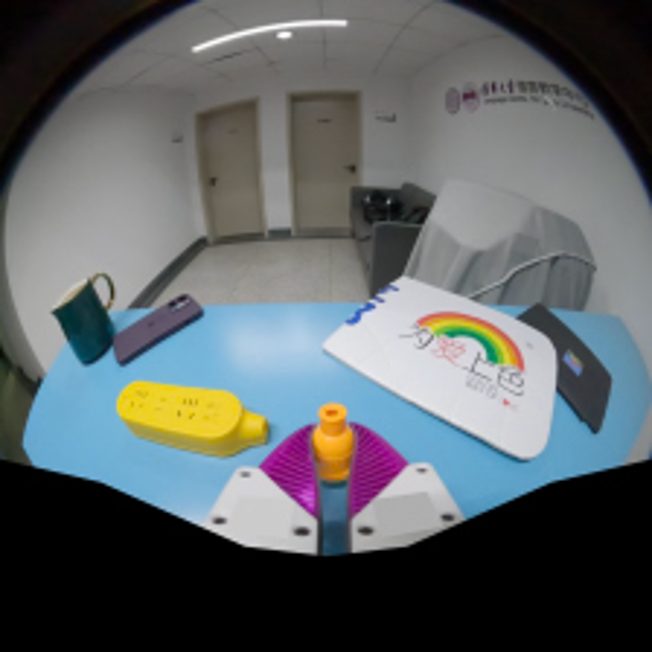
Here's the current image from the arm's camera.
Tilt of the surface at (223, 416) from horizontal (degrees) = 1°
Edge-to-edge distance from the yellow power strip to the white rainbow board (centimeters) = 11.2 cm
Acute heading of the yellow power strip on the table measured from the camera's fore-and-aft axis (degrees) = 89°
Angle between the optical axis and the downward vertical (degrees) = 52°
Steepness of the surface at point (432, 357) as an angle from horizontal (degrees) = 5°
